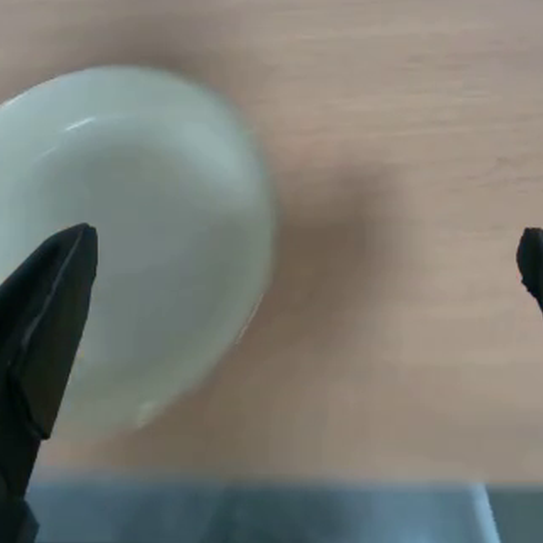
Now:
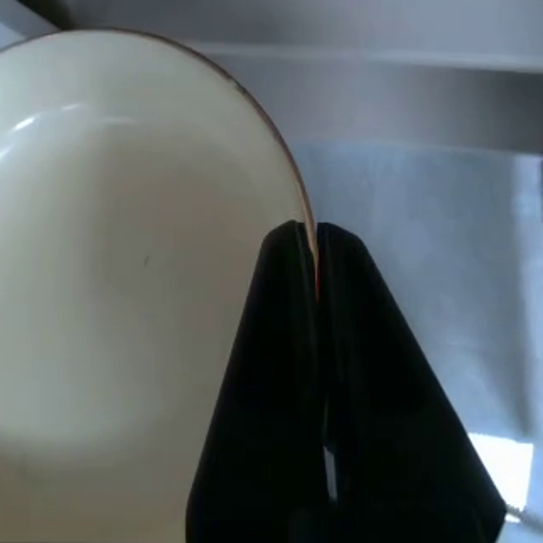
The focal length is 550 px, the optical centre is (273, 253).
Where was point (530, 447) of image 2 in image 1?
out of view
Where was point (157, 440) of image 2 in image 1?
out of view
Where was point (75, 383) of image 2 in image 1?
out of view
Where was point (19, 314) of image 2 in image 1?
out of view
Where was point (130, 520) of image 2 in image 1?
out of view
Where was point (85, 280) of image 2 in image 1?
out of view
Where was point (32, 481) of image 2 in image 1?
out of view
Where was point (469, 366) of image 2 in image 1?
out of view
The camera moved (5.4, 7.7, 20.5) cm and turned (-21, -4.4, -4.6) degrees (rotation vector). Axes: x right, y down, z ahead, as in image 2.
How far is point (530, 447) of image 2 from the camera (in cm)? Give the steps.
Match in image 1: out of view, so can't triangulate
Depth ~ 71.3 cm
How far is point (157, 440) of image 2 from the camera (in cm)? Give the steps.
Match in image 1: out of view, so can't triangulate
Depth ~ 15.6 cm
